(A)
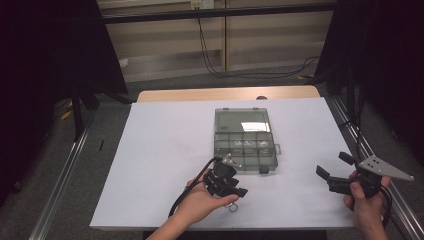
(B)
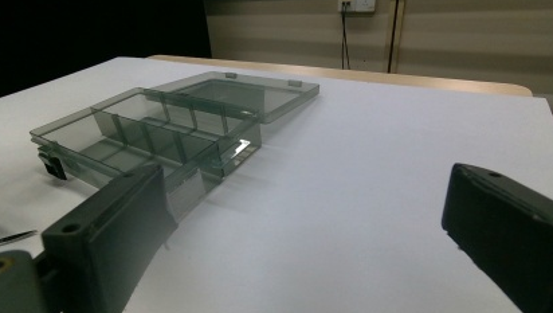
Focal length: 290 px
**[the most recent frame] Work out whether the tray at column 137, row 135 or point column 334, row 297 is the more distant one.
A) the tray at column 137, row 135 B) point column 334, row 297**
A

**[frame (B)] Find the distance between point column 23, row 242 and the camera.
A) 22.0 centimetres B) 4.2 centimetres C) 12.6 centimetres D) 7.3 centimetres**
A

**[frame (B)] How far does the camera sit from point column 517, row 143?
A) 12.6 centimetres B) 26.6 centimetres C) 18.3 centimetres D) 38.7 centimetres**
B

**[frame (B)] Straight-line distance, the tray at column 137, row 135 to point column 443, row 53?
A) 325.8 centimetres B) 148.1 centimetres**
B

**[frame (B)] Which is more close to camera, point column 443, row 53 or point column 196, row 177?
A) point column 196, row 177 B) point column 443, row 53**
A

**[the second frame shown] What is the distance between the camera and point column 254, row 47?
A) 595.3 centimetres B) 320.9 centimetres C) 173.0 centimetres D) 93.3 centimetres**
C

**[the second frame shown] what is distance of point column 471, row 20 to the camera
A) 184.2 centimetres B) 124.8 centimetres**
B

